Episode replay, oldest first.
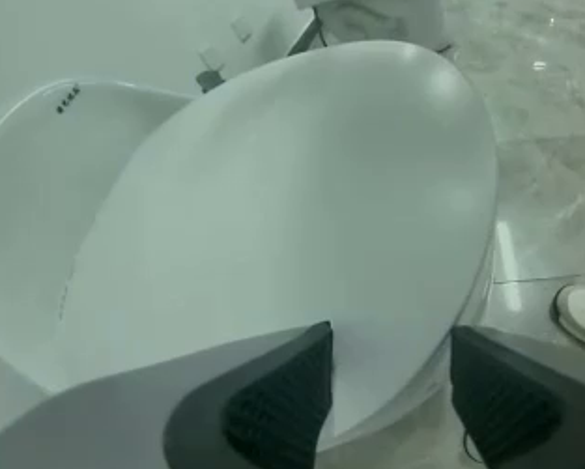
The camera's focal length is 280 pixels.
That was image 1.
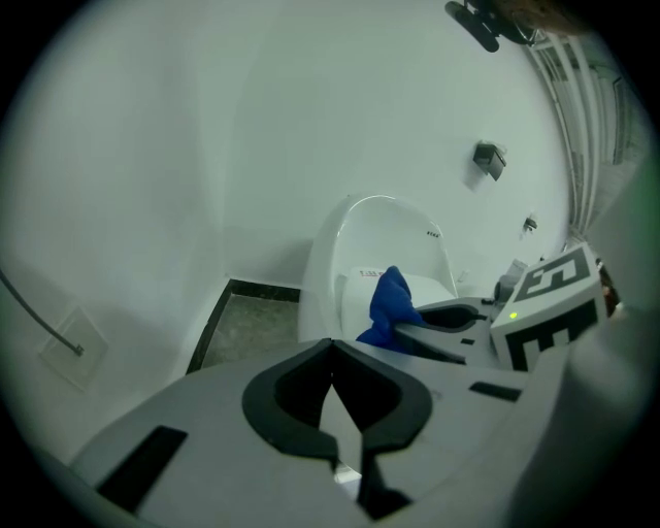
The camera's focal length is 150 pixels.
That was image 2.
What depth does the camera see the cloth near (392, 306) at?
16.7 cm
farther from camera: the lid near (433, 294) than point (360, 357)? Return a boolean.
true
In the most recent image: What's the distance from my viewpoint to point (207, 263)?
48.4 cm
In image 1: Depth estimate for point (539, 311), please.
40.0 cm
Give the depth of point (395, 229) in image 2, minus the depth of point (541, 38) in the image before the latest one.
-29.9 cm
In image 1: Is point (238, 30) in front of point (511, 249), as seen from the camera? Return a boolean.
false
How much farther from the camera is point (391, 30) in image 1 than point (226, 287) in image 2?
34.6 cm
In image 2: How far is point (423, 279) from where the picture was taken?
37.8 cm
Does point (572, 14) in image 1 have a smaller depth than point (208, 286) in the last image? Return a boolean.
false
